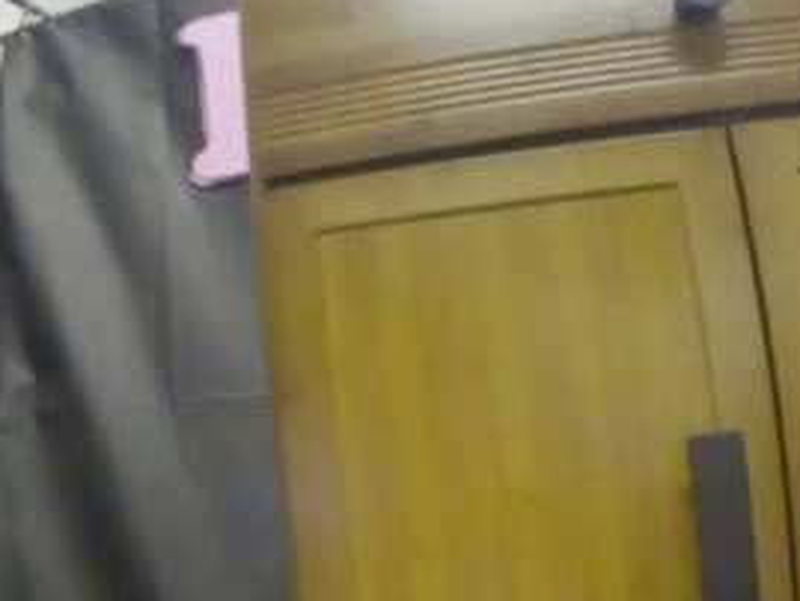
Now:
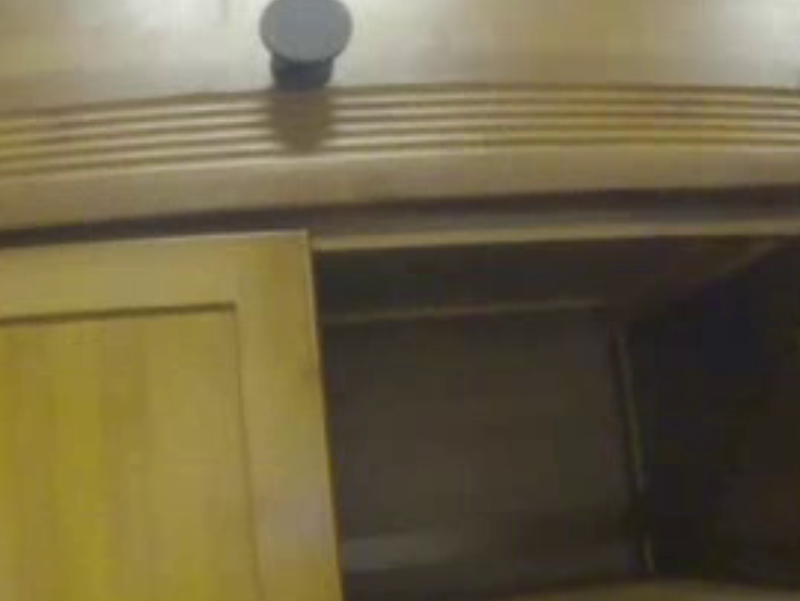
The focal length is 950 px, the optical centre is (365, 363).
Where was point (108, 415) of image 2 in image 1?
[596, 272]
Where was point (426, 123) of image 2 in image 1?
[794, 45]
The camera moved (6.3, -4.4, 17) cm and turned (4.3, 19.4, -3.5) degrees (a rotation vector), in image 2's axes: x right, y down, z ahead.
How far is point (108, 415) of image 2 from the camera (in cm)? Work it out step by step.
Match in image 1: (596, 272)
Lens distortion: too large to triangulate
Depth by eye ≈ 41.8 cm
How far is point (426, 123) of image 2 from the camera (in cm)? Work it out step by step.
Match in image 1: (794, 45)
Lens distortion: too large to triangulate
Depth by eye ≈ 46.3 cm
